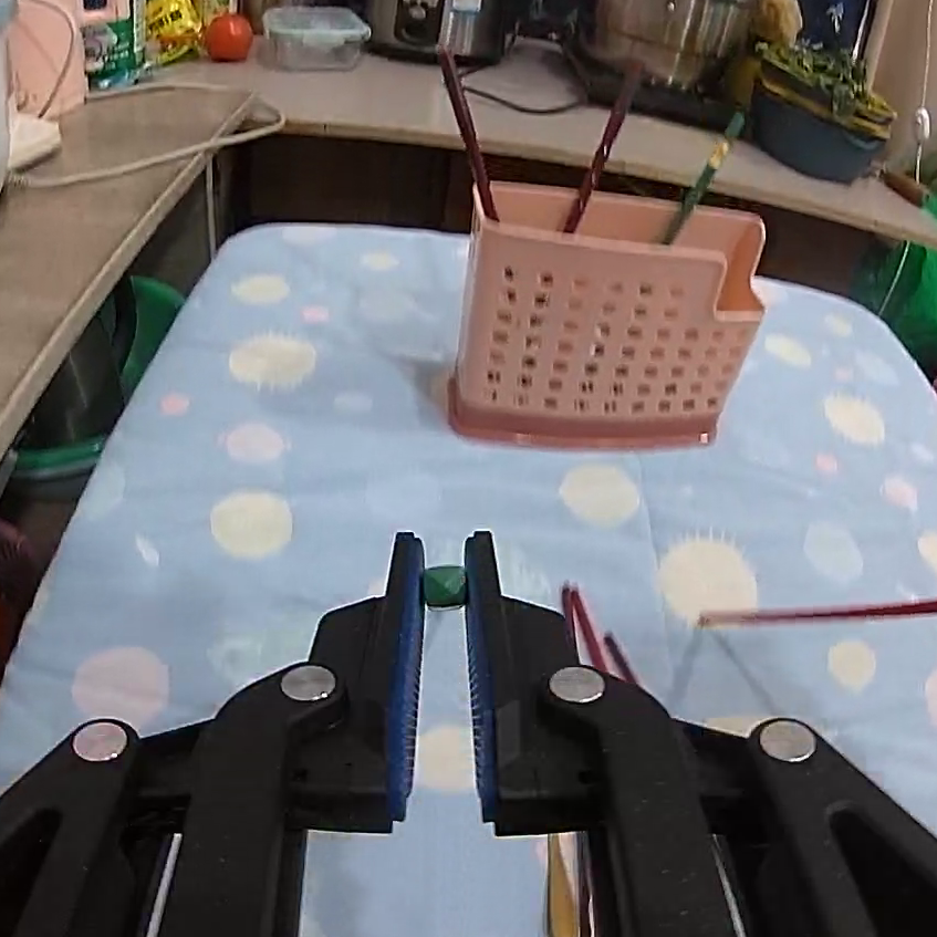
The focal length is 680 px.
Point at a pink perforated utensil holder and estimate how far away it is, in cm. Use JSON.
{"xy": [604, 337], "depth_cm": 37.8}
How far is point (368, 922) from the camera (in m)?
0.202
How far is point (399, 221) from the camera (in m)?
0.954
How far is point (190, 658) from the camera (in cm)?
28.5
